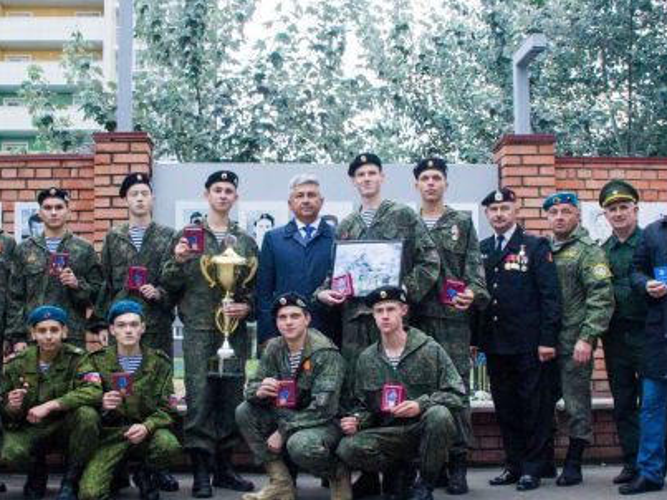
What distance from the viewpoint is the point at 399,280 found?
6432 mm

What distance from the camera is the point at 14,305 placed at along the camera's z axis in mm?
7049

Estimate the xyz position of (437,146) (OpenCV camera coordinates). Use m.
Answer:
(1.47, -1.46, 14.85)

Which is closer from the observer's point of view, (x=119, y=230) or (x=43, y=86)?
(x=119, y=230)

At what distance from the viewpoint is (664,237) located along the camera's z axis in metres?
6.56

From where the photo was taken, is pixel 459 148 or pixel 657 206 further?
pixel 459 148

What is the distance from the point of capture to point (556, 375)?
693 centimetres

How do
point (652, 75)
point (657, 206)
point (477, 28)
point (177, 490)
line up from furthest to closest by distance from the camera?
point (477, 28) > point (652, 75) > point (657, 206) > point (177, 490)

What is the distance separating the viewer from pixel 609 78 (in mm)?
13417

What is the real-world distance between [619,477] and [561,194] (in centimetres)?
188

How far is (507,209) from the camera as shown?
23.0 feet

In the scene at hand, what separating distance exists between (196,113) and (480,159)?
404 cm

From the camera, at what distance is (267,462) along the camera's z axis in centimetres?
613

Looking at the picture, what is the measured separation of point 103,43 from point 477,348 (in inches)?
1837

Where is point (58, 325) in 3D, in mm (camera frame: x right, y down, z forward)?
(-1708, 468, 6441)

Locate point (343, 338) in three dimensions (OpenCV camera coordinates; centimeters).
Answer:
(6, 57, 669)

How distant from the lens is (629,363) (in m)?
6.88

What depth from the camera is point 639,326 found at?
683 centimetres

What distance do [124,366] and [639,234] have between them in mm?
3537

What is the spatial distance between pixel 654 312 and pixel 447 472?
1.64 meters

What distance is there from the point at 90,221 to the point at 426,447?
137 inches

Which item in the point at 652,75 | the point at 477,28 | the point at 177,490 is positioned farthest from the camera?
the point at 477,28

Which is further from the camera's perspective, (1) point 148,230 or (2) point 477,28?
(2) point 477,28
